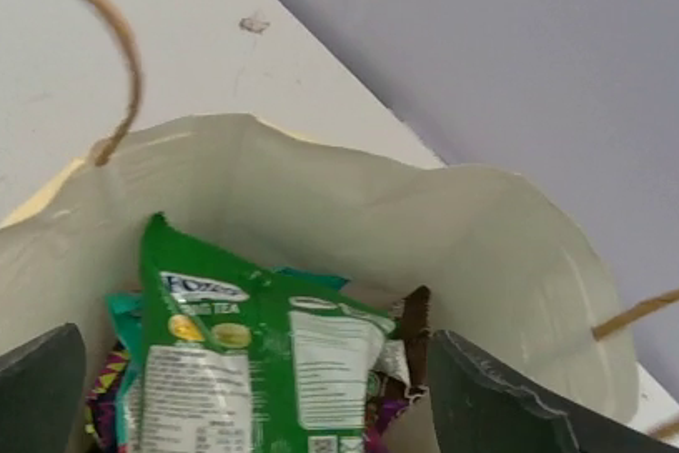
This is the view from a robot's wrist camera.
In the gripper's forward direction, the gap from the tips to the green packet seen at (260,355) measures 6.9 cm.
